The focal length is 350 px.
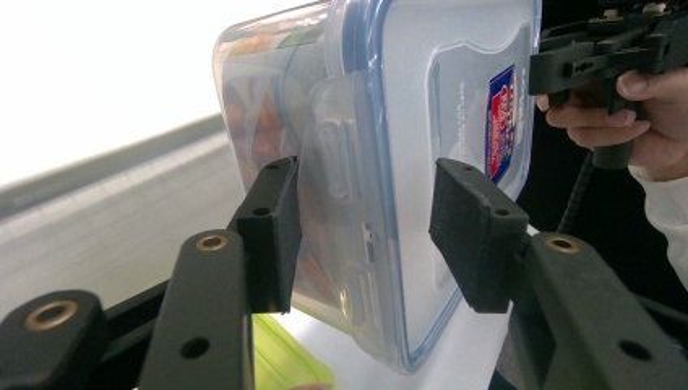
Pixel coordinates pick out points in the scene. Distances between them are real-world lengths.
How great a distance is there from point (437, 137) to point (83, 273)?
0.301 meters

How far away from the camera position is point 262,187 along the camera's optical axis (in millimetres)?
94

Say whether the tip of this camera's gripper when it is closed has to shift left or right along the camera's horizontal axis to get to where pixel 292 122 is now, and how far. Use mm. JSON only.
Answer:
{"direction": "left", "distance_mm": 22}

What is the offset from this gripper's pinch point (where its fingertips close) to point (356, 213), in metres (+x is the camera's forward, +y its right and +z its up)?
(0.004, -0.001, -0.010)

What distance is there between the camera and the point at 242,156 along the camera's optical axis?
150 mm

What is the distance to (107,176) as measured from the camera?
1.152ft

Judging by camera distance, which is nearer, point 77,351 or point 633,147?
point 77,351

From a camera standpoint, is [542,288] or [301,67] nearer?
[542,288]

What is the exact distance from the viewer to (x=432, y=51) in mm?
127

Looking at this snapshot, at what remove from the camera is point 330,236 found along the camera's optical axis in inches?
5.02

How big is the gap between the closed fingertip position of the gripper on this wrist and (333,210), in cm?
1.7

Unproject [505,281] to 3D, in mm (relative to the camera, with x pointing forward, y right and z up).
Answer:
(85, 39, -21)

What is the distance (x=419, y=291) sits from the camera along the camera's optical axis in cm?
13.8

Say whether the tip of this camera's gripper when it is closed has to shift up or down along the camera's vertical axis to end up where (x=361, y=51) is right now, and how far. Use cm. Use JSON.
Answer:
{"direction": "up", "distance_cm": 3.3}

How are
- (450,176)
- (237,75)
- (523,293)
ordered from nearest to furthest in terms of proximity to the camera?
(523,293), (450,176), (237,75)

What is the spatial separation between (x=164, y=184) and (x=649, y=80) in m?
0.409

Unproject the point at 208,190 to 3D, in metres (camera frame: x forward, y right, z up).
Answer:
(0.384, -0.148, 0.005)

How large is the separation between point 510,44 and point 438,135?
9.6cm

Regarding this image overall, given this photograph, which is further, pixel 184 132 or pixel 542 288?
pixel 184 132

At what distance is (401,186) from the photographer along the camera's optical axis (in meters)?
0.116

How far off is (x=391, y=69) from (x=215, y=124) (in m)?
0.402

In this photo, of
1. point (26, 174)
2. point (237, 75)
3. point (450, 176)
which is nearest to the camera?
point (450, 176)

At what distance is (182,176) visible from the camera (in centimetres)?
38.4

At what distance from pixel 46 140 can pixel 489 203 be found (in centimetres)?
42.8

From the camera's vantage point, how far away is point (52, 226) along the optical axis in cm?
30.0

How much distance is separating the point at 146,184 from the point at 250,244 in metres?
0.333

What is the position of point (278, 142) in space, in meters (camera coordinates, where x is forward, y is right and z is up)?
(0.128, -0.024, 0.019)
